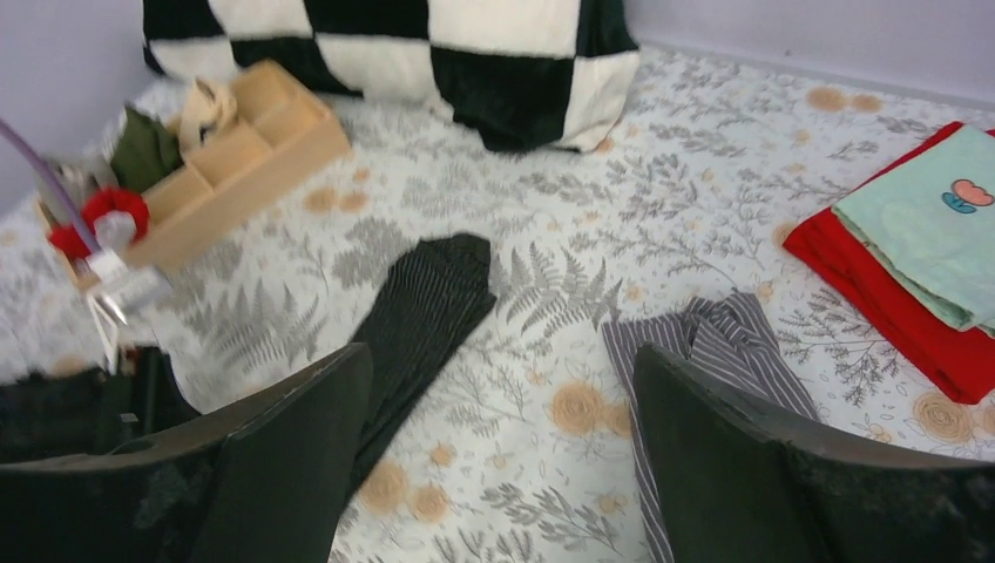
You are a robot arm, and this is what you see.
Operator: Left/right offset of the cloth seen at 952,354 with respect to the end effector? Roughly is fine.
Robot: Around 353mm to the right.
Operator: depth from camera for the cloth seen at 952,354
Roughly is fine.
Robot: About 393mm from the camera.
